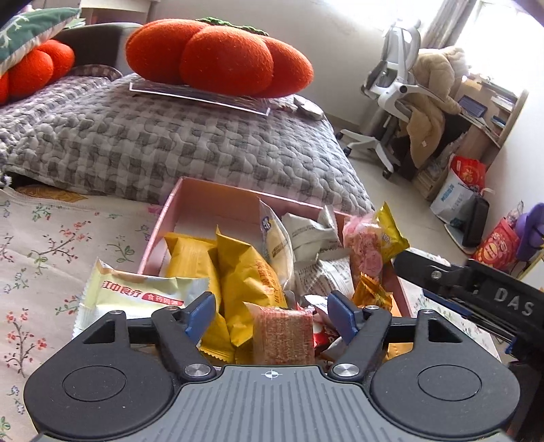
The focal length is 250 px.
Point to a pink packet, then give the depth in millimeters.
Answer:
(366, 248), 250 millimeters

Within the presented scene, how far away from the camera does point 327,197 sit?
12.68 inches

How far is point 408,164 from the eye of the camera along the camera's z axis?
169.5 cm

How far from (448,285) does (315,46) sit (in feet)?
7.186

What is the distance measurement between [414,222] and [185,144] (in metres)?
1.358

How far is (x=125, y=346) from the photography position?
0.212 feet

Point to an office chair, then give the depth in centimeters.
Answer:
[398,85], 118.0 centimeters

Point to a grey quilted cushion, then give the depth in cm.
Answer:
(170, 143), 27.1 cm

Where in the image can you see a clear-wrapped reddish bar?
[284, 335]

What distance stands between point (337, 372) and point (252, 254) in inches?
5.86

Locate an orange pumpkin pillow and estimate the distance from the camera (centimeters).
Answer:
[218,58], 28.2 centimeters

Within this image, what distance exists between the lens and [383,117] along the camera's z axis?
1685 millimetres

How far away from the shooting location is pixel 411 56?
1.058 metres

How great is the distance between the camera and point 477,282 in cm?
9.0

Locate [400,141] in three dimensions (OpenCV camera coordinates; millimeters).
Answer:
(984, -719, 1681)

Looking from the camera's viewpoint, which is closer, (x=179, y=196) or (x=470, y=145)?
(x=179, y=196)

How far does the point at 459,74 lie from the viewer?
1.167 meters

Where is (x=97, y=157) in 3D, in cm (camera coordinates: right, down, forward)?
(-21.1, -9.4, 24.3)

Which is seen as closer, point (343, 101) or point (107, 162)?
point (107, 162)

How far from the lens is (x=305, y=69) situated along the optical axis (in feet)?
1.206

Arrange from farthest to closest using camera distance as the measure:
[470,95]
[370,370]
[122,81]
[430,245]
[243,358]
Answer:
[470,95] > [430,245] > [122,81] > [243,358] > [370,370]

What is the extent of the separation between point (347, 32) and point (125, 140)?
218.0 cm

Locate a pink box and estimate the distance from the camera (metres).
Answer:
(177, 201), 0.256 metres
